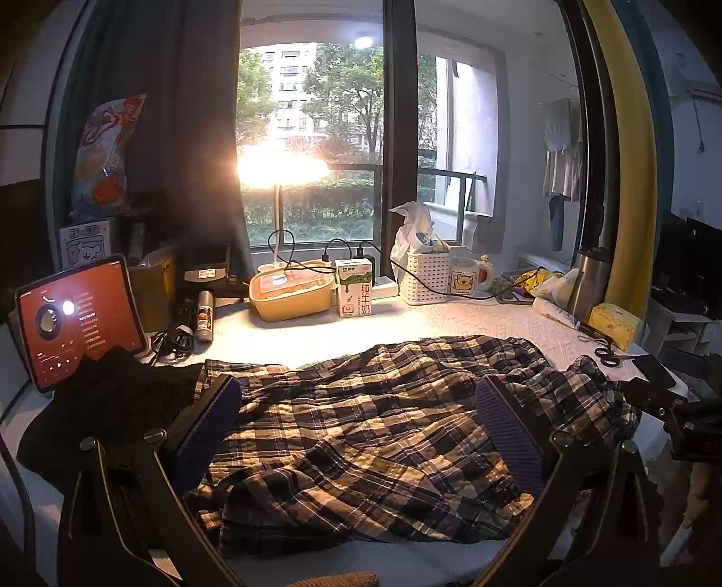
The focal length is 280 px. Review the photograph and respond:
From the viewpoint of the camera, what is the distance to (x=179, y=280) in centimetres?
46.0

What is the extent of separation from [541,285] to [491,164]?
6.374ft

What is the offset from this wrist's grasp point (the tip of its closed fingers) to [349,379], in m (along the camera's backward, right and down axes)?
(-0.217, -0.012, 0.068)

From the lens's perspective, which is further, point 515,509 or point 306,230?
point 306,230

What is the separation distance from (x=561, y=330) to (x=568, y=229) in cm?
157.4

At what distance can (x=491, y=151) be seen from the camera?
189.4 cm

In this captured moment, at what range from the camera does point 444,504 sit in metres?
0.157

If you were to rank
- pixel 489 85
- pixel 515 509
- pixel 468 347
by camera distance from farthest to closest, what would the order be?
pixel 489 85 → pixel 468 347 → pixel 515 509

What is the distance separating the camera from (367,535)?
143 mm

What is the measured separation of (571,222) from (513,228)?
2.053ft

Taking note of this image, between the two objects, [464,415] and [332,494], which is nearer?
[332,494]

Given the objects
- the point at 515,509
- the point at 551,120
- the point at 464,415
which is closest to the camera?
the point at 515,509

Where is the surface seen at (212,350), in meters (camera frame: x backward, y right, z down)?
(-0.400, -0.236, 0.083)

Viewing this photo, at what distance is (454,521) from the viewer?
0.147 meters

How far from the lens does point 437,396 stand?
0.309 m

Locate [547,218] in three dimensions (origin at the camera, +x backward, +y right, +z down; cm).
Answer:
(-167.3, 140.4, -59.7)

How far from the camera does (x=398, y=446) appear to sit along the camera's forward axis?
234 millimetres

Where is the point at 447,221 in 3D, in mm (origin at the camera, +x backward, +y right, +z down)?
(-2261, 763, -663)

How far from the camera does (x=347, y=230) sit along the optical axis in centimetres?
210.9

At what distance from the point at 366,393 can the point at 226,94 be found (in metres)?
0.558

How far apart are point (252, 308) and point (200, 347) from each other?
16.1 centimetres

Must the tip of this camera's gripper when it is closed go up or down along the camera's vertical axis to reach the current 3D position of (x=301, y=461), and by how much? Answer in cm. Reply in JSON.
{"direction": "down", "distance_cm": 10.0}

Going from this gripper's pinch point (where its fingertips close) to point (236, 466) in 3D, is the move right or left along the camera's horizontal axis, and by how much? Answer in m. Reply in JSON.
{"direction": "left", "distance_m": 0.115}

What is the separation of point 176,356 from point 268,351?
6.22 inches

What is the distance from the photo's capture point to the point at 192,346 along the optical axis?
0.390 metres

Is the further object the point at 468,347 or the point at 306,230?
the point at 306,230

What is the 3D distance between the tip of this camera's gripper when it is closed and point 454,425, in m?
0.166
